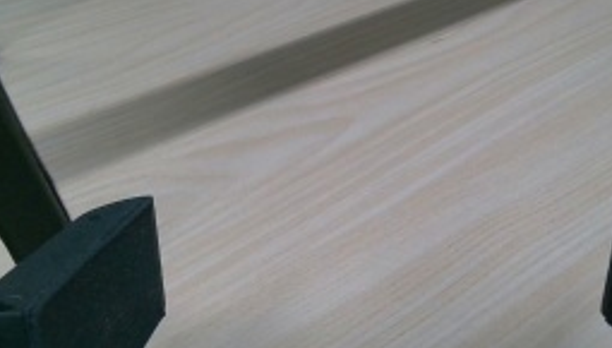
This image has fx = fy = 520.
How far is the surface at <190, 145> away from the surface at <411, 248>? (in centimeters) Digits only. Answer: 12
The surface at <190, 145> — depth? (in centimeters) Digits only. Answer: 25
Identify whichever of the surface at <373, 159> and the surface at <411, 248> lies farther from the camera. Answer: surface at <373, 159>
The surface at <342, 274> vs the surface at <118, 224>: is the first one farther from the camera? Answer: Yes.
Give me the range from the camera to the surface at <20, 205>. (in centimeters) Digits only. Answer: 12
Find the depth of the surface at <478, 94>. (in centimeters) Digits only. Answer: 26
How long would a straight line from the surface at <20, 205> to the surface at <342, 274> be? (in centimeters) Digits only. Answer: 10
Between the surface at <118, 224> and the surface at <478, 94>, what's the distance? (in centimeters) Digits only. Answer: 22
